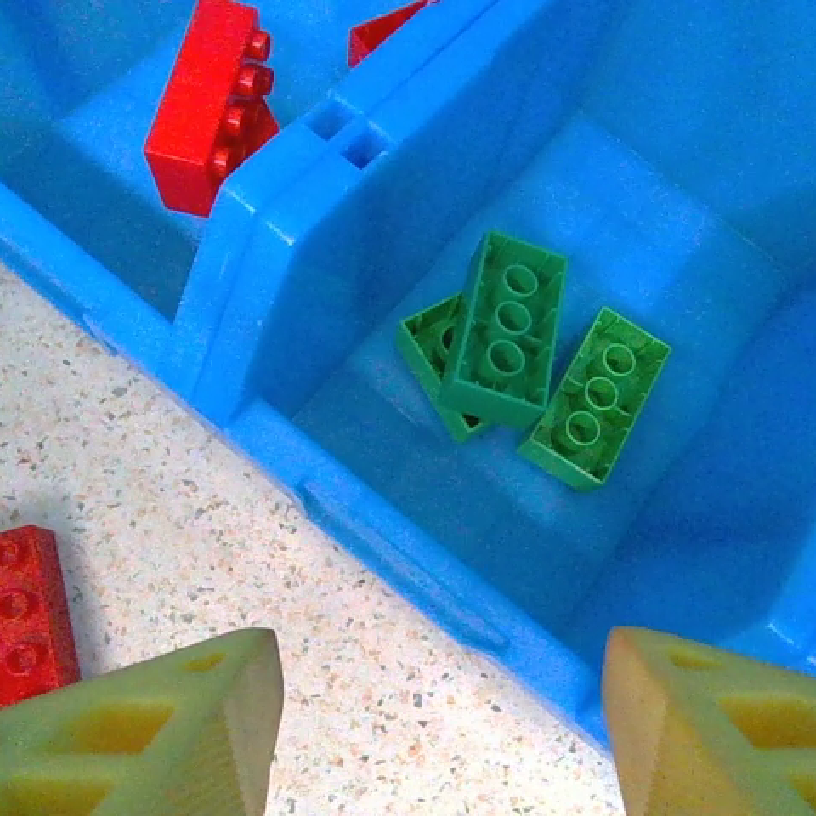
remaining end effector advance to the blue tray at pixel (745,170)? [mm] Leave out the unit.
227
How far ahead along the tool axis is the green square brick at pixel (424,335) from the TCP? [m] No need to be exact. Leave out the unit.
0.17
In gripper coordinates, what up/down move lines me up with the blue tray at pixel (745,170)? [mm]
up: 41
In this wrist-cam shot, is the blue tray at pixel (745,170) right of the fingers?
yes
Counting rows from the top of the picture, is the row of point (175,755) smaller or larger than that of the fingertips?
larger
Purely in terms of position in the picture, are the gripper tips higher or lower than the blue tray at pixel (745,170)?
lower
